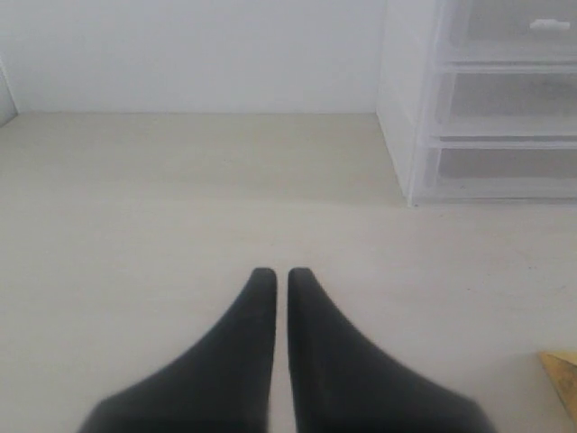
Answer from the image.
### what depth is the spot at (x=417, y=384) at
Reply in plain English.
Relative to the camera, the spot at (x=417, y=384) sits at a depth of 6.4cm.

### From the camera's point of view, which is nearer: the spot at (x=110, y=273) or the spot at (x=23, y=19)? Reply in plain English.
Of the spot at (x=110, y=273) and the spot at (x=23, y=19), the one in front from the camera's view is the spot at (x=110, y=273).

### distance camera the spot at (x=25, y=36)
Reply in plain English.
From the viewpoint of this photo, the spot at (x=25, y=36) is 64.7cm away.

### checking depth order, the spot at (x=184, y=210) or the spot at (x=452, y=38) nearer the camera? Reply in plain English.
In this photo, of the spot at (x=184, y=210) and the spot at (x=452, y=38), the one closer to the camera is the spot at (x=452, y=38).

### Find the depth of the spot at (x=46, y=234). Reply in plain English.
The estimated depth of the spot at (x=46, y=234) from the camera is 44.6cm.

